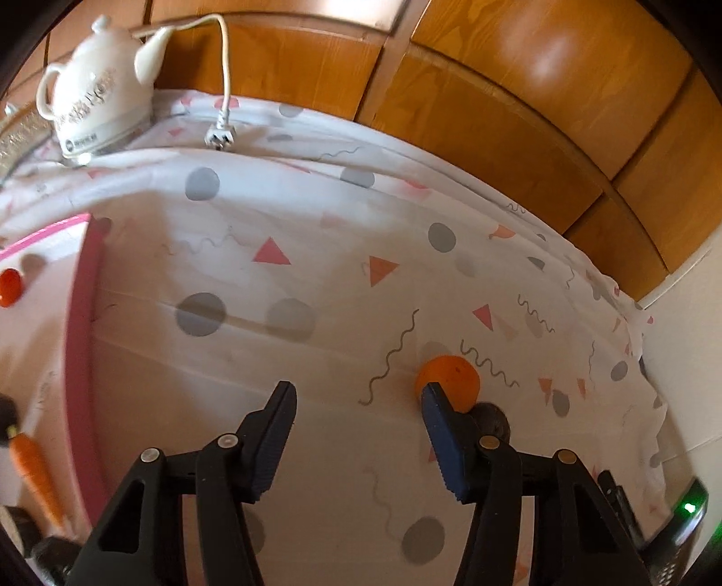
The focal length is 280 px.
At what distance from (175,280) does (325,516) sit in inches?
6.34

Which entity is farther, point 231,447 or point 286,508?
point 286,508

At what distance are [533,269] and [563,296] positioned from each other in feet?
0.192

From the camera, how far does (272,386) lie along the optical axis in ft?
0.456

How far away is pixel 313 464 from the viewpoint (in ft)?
0.409

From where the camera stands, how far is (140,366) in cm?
11.4

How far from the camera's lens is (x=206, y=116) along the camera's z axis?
0.830 feet

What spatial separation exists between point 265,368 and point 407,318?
105 mm

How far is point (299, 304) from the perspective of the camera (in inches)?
6.71

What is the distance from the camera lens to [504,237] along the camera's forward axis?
26.0 cm

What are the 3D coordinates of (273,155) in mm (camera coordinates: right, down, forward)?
(-90, -166, 247)

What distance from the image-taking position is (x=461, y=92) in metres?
0.241

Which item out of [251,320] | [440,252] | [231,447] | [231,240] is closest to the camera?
[231,447]

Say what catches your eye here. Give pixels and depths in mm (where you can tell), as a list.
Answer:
- green light (688, 510)
- orange fruit (451, 379): 147 mm
- patterned tablecloth (316, 217): 216 mm
- dark round fruit (494, 419): 152 mm
- red-orange fruit (9, 286)
- white teapot-shaped kettle (97, 90)

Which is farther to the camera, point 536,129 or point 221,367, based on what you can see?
point 536,129

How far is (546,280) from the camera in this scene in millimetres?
275

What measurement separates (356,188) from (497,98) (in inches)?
9.28

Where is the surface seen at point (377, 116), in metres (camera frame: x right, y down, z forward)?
(0.023, -0.253, 0.290)
